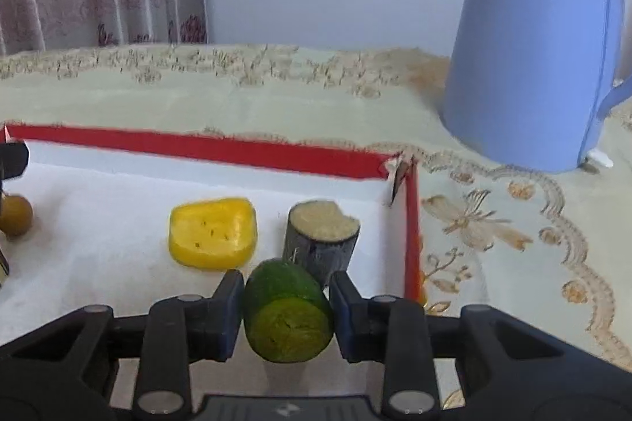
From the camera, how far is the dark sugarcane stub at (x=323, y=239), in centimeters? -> 19.3 cm.
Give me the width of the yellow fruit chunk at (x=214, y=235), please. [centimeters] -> 4.8 cm.
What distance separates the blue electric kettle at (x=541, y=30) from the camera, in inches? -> 10.4 in.
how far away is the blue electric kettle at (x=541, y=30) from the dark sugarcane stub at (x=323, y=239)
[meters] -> 0.230 m.
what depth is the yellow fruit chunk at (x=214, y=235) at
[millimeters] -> 215 mm.
